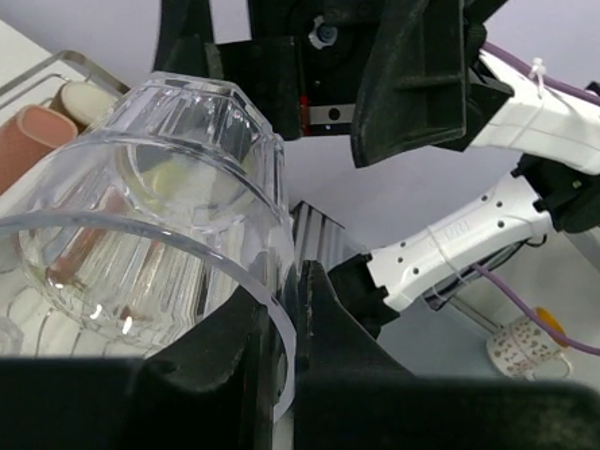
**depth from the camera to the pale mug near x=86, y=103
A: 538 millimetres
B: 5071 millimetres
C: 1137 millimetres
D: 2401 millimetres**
A

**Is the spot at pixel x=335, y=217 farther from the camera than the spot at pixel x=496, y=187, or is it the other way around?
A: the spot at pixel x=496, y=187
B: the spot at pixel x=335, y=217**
B

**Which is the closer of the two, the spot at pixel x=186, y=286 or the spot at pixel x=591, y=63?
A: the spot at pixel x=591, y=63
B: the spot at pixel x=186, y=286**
B

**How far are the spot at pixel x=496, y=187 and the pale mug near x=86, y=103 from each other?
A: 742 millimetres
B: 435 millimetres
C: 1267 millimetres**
B

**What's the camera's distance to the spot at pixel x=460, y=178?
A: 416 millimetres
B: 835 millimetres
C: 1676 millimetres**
B

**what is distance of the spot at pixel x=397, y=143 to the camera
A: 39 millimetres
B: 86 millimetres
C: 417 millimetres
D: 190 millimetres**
D

